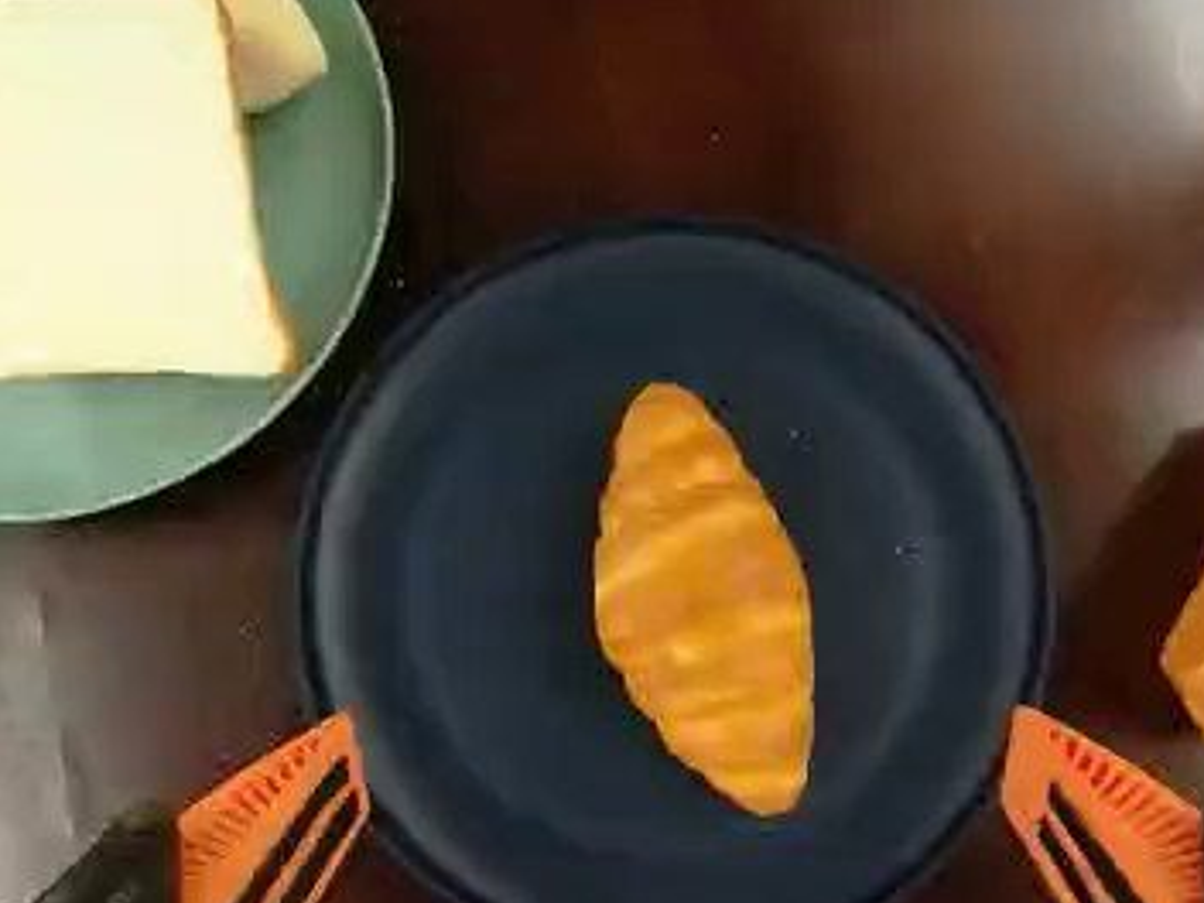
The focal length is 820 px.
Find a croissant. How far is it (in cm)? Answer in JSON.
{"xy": [706, 596], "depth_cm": 24.6}
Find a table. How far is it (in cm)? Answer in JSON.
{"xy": [1058, 25], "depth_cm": 30.8}
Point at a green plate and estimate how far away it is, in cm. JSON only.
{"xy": [35, 463], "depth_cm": 29.3}
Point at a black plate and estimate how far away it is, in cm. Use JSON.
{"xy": [480, 812], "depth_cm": 28.0}
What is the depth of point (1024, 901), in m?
0.284
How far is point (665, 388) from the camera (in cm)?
27.2
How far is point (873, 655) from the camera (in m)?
0.288
